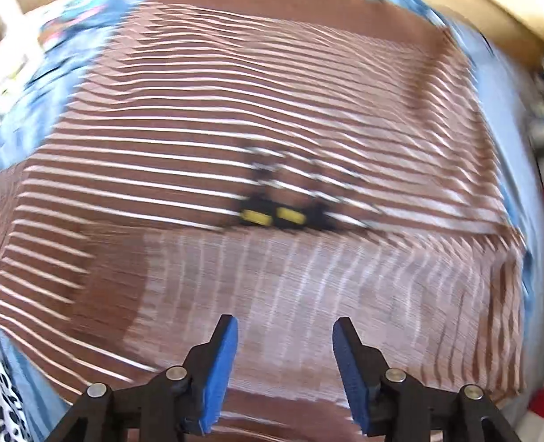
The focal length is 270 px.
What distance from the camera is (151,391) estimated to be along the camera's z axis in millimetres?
63

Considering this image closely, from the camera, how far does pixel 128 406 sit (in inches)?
2.30

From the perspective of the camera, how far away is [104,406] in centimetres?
5.3

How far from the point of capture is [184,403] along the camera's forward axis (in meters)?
0.062

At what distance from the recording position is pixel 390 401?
0.062 metres

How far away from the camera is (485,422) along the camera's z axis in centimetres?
4.2

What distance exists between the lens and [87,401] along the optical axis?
5.4 cm

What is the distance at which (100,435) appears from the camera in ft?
0.140

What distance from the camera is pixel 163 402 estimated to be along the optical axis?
59 millimetres
